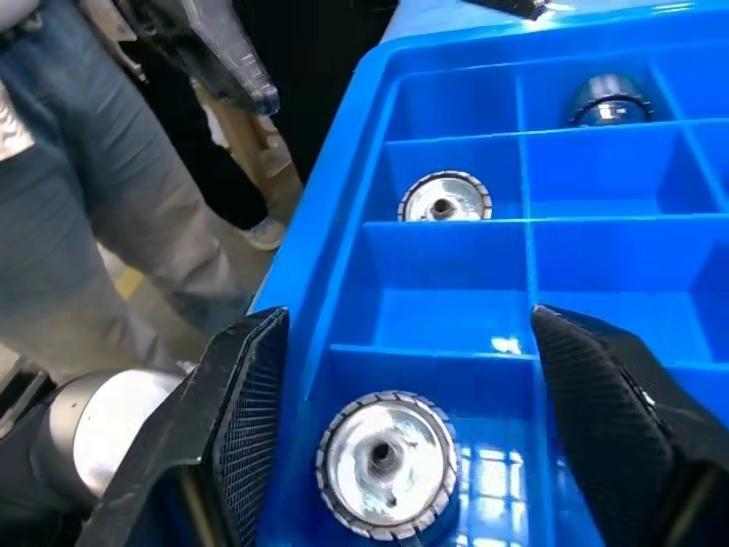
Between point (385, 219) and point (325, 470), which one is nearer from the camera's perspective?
point (325, 470)

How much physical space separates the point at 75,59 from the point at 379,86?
544mm

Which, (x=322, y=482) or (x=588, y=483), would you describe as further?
(x=322, y=482)

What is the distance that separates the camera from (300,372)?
113 mm

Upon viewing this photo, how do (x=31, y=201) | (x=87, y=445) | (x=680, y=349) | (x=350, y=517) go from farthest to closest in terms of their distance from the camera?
(x=31, y=201) → (x=87, y=445) → (x=680, y=349) → (x=350, y=517)

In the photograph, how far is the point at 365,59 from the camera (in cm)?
19.5

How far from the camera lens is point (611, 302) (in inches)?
5.85

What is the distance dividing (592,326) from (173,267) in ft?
2.764

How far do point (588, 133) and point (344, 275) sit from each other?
3.90 inches

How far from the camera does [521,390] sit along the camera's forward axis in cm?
11.3

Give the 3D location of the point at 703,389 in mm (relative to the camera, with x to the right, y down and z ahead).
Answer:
(80, 26, 103)

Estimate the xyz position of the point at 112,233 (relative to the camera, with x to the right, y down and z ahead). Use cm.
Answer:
(-40.7, -7.1, 73.8)

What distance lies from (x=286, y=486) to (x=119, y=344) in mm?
718

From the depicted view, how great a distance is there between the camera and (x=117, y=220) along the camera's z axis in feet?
2.355

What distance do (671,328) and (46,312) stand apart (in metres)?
0.677

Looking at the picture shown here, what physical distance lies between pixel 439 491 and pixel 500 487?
0.029m

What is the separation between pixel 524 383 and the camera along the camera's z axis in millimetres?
111

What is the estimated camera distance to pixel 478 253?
0.488 ft

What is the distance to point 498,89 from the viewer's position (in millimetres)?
190

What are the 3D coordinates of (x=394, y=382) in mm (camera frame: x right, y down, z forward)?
(10, 28, 119)

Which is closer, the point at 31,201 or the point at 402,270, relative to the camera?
the point at 402,270

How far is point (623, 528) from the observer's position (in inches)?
2.61

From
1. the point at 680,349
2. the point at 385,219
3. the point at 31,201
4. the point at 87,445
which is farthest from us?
the point at 31,201
